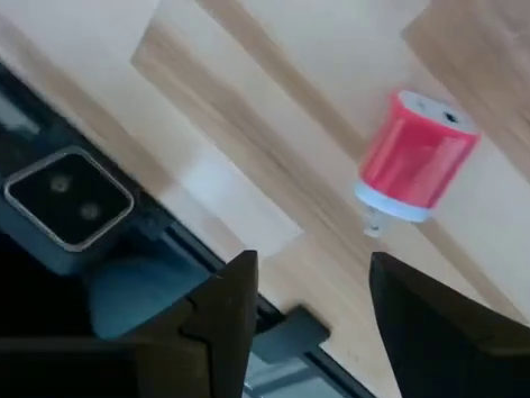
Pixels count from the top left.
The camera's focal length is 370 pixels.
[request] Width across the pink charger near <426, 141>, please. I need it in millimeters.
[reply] 27 millimeters wide.
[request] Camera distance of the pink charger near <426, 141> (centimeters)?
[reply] That's 11.0 centimeters.
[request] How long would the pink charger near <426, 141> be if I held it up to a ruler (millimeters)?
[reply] Probably 40 millimeters.
